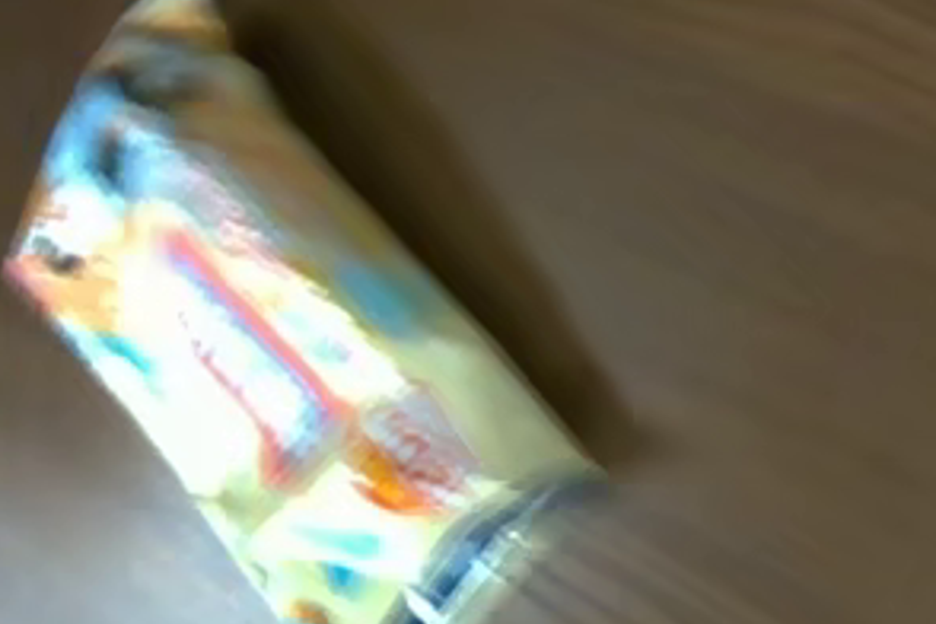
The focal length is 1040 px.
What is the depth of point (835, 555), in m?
0.268
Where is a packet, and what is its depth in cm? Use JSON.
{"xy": [374, 460], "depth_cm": 29.5}
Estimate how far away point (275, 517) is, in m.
0.320
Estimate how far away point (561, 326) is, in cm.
29.7
